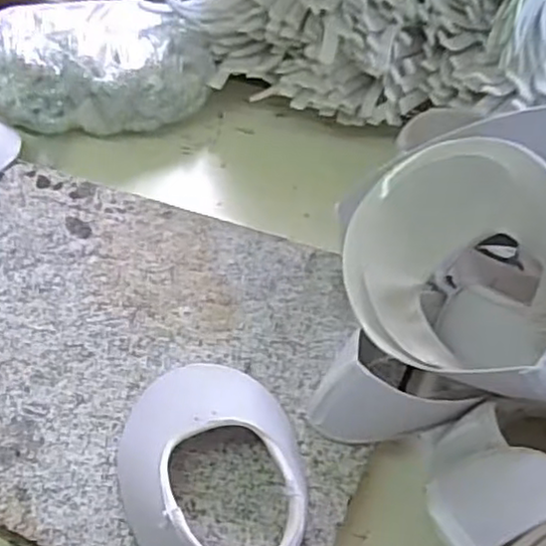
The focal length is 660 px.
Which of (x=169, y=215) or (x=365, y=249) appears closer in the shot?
(x=365, y=249)

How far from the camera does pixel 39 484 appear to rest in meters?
0.37

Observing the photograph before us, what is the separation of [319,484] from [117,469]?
12.2 cm

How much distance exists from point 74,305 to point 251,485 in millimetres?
191

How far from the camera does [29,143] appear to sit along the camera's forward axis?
25.45 inches

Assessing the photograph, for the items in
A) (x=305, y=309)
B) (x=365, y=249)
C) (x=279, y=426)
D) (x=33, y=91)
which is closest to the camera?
(x=279, y=426)

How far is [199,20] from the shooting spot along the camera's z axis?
67.1 centimetres

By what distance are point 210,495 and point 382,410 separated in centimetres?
11.2

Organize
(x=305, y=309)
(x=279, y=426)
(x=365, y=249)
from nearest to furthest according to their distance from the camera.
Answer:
(x=279, y=426)
(x=365, y=249)
(x=305, y=309)

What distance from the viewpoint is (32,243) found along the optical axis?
517mm

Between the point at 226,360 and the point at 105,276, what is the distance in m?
0.12

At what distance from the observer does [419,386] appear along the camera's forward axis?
484 mm

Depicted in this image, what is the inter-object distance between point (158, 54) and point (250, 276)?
0.838ft

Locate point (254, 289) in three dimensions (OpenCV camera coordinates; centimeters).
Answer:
(-1.6, 1.4, 50.0)

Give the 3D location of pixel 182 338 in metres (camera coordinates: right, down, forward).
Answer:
(-0.064, 0.046, 0.462)

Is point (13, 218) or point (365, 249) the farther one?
point (13, 218)

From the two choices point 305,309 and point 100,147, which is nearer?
point 305,309

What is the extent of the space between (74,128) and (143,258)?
20.5cm

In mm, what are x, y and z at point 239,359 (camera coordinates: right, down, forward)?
(-24, 59, 454)

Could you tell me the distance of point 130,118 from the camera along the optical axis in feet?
2.11

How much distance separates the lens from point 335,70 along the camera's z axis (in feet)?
2.15

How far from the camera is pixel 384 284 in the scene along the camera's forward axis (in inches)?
16.80

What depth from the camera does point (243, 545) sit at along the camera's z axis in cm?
35.8
